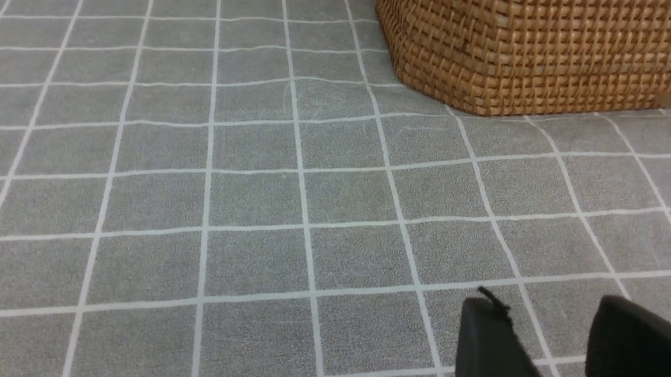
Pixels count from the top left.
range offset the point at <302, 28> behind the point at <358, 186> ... 122 millimeters
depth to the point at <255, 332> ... 224 millimeters
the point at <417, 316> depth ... 235 millimeters
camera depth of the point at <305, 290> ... 241 millimeters
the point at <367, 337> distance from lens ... 226 millimeters
